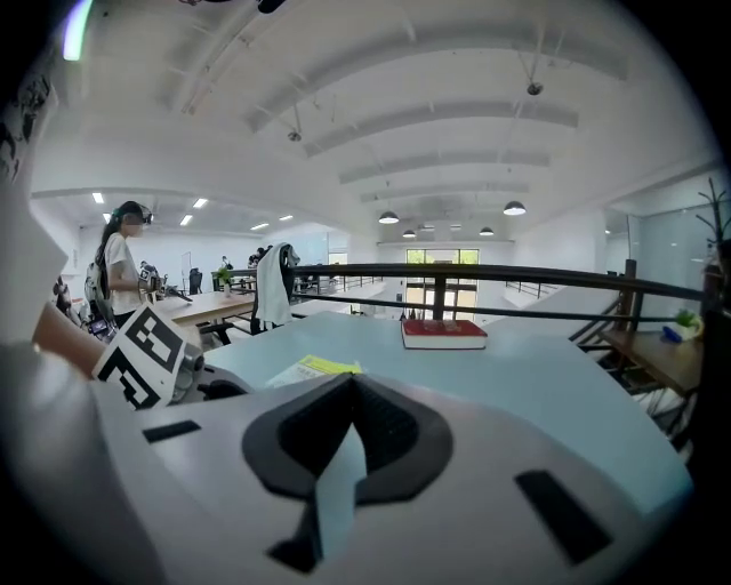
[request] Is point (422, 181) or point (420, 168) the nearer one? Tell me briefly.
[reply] Point (420, 168) is in front.
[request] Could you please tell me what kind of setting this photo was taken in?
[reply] A bright indoor workspace or office
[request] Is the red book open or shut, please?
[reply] The red book is shut.
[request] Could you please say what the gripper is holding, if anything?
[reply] Nothing
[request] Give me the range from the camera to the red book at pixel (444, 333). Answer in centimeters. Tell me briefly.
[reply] I'd estimate 51.1 centimeters.
